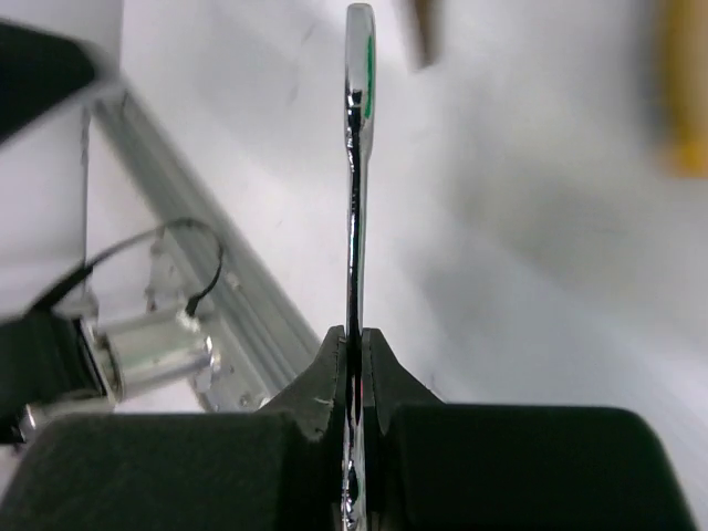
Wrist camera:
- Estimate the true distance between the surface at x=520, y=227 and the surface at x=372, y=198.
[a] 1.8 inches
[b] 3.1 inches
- b
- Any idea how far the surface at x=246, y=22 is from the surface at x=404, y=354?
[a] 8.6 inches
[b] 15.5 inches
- a
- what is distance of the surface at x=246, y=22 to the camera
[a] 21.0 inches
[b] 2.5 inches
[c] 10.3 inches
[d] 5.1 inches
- c
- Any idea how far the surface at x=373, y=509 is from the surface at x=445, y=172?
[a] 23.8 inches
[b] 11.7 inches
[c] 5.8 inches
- c
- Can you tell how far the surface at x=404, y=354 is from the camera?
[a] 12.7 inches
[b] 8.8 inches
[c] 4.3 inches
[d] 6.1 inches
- b
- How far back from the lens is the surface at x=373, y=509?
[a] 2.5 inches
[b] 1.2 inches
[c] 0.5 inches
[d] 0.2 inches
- a
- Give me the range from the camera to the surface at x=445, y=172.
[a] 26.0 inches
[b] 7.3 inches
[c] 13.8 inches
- b
